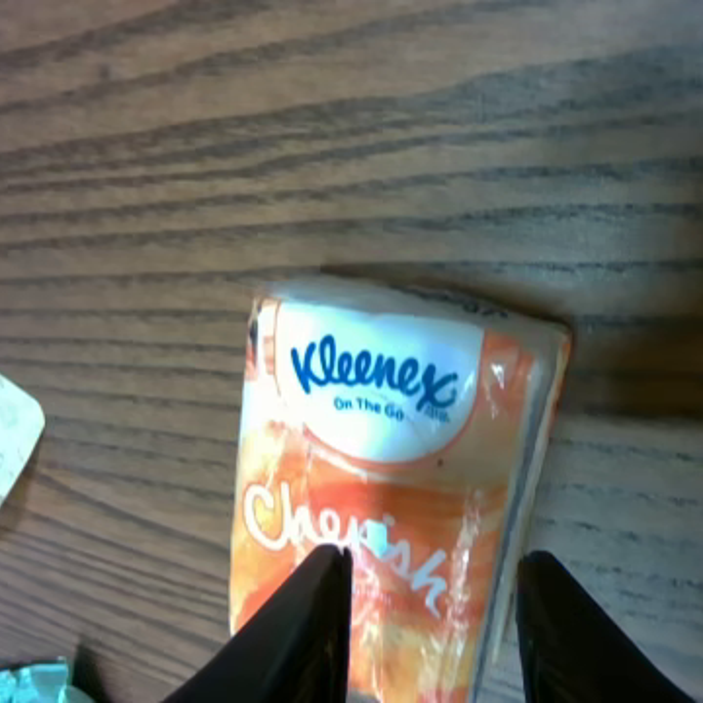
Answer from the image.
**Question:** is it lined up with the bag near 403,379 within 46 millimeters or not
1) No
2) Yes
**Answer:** 2

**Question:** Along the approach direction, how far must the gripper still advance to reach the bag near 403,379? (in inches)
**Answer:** 0.6 inches

